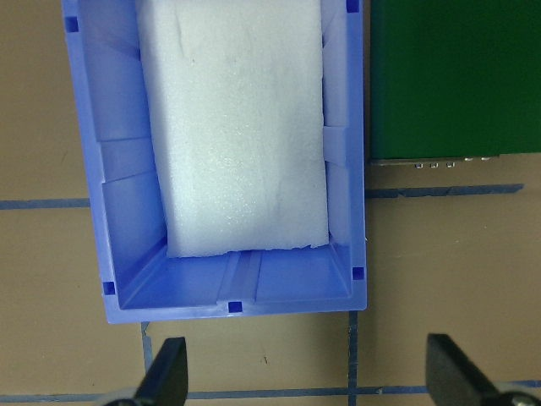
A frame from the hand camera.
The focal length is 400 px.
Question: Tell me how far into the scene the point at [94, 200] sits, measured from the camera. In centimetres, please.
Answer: 30.2 cm

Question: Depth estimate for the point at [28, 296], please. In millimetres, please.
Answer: 457 mm

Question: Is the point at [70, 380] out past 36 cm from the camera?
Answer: Yes

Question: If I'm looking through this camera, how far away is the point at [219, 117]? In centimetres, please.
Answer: 38.4 cm

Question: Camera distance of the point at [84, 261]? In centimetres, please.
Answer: 44.7 cm

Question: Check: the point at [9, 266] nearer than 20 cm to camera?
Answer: No

